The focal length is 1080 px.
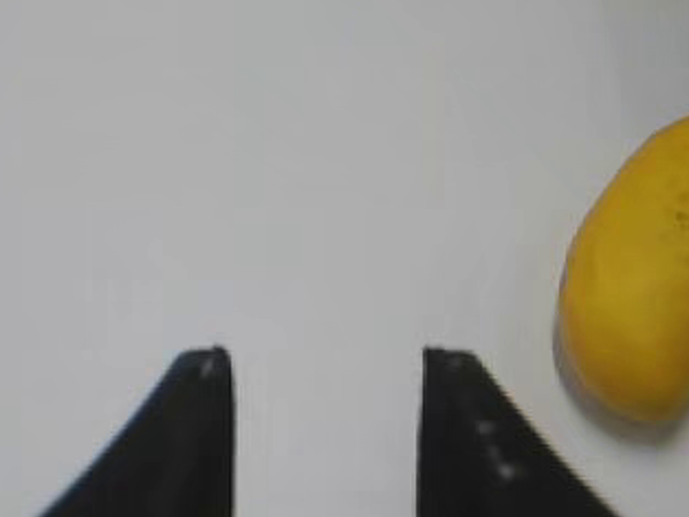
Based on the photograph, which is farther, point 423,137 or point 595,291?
point 423,137

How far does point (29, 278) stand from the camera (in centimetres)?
37.1

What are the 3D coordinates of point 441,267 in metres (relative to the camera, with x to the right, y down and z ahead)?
(0.033, 0.003, 0.377)

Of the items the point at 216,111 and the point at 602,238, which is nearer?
the point at 602,238

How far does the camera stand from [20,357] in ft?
1.168

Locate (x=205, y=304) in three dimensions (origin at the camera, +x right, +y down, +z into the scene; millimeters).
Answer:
(-47, 15, 368)

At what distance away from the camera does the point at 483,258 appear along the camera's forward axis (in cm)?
37.9

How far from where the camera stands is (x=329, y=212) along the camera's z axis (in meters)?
0.387

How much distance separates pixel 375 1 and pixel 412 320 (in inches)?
5.97

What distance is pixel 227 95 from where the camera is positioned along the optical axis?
415mm

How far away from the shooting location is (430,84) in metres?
0.422

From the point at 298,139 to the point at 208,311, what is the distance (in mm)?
78

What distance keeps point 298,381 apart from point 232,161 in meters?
0.091

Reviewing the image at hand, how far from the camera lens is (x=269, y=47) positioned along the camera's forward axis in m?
0.430

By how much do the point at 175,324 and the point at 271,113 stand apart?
0.312ft

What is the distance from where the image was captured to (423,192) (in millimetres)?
393

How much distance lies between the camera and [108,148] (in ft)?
1.313

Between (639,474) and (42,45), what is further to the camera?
(42,45)

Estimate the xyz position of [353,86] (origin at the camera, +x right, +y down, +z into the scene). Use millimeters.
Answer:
(4, -67, 419)

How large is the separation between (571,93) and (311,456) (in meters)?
0.177

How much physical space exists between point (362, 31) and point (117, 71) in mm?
100
